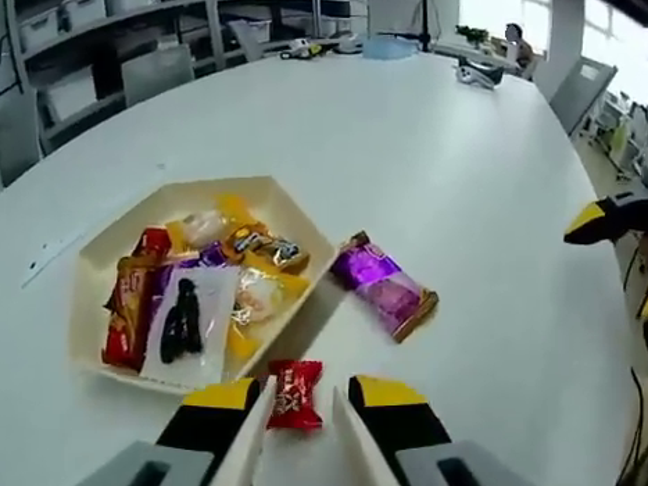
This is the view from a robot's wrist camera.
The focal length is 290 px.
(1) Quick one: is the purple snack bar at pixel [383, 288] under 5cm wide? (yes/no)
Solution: Yes
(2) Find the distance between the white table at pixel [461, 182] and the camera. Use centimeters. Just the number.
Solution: 29.8
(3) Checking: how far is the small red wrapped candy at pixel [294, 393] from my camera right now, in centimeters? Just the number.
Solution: 14.8
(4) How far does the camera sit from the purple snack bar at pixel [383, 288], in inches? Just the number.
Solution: 7.2
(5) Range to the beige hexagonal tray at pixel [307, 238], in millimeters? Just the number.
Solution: 213
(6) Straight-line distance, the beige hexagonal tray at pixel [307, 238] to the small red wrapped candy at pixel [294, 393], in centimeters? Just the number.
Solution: 11.0
